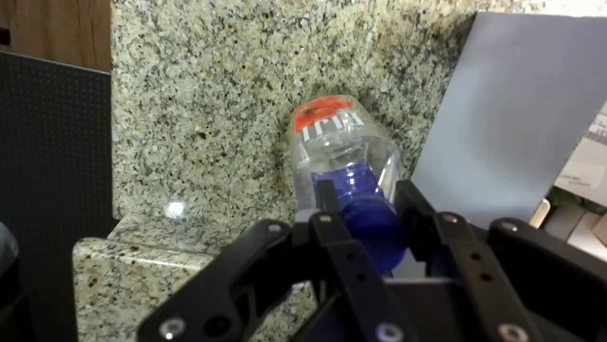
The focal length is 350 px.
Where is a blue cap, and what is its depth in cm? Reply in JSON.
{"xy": [370, 217], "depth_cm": 14.7}
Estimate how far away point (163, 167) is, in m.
0.535
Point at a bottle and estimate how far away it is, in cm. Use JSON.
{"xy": [344, 150], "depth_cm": 20.2}
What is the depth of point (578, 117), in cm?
25.8
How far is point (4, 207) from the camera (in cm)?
148.7
